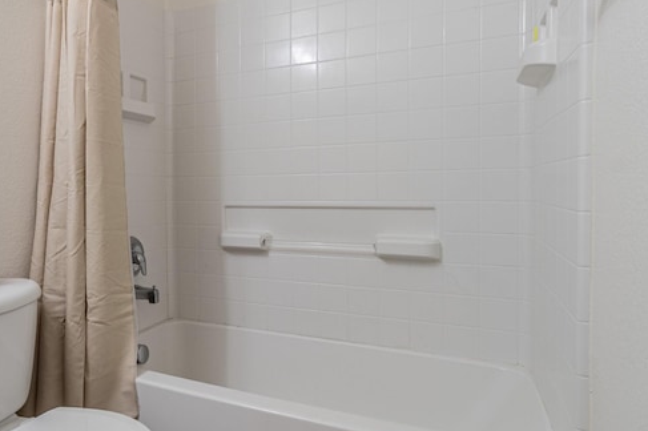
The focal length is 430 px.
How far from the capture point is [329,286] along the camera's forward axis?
1.81 meters

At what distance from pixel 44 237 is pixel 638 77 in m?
1.57

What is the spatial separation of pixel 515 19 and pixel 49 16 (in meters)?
1.61

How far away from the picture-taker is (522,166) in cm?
155

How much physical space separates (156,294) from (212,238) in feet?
1.29

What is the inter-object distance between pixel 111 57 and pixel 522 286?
1.62 metres

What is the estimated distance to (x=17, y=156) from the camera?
1.31m

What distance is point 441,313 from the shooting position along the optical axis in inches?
65.8

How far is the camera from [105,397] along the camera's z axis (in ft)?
4.52

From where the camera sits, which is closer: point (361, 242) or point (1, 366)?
point (1, 366)

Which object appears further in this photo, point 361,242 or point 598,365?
point 361,242

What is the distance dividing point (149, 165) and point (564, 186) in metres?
1.63

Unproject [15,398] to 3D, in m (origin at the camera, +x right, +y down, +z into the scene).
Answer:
(-0.83, 0.49, 1.11)

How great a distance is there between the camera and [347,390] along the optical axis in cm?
176

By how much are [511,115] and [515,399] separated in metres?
0.97

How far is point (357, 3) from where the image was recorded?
66.6 inches

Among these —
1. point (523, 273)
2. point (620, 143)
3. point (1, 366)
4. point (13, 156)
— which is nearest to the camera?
point (620, 143)

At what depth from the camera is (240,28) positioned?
73.7 inches

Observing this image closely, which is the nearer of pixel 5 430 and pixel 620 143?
pixel 620 143

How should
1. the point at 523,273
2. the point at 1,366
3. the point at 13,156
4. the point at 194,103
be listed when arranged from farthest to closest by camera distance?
1. the point at 194,103
2. the point at 523,273
3. the point at 13,156
4. the point at 1,366

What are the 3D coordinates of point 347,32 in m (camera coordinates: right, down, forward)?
(0.09, -0.75, 1.72)

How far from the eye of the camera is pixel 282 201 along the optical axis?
73.1 inches

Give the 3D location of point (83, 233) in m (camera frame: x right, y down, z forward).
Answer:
(-0.77, 0.06, 1.31)
